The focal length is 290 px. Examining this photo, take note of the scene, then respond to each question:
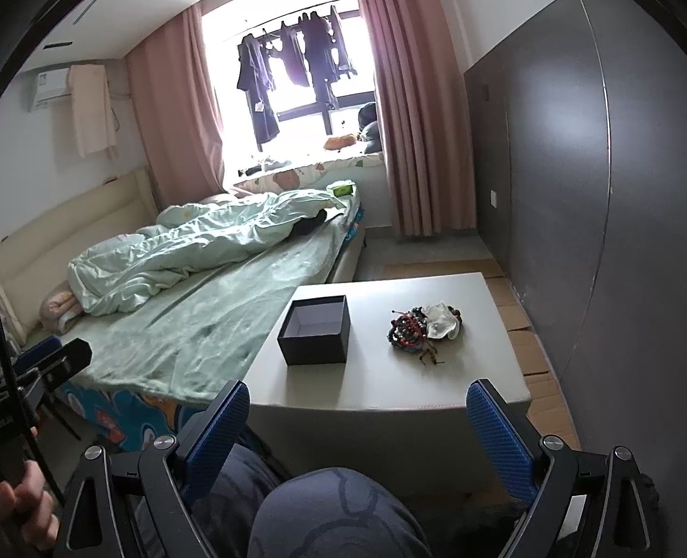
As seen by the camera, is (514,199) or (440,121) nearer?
(514,199)

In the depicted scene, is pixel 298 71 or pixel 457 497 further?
pixel 298 71

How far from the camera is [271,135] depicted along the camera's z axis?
2271mm

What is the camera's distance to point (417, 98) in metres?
1.489

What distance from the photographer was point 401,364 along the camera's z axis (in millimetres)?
410

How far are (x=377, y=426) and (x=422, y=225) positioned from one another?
5.624ft

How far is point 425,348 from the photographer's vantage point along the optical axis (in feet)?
1.379

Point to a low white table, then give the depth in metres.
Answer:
(398,383), 0.375 metres

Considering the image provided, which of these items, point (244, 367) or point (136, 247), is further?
point (136, 247)

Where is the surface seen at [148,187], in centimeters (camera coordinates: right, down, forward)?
(-183.0, -89.9, 212.7)

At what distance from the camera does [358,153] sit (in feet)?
6.735

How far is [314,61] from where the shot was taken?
73.42 inches

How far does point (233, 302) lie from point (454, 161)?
1.612 meters

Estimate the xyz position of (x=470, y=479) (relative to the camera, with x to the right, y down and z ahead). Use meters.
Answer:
(0.249, 0.390, 0.418)

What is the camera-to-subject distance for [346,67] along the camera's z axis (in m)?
1.795

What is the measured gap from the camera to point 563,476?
0.137ft

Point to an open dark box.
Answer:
(315, 329)

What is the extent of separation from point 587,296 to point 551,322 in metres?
0.269

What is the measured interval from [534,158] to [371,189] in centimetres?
126.4
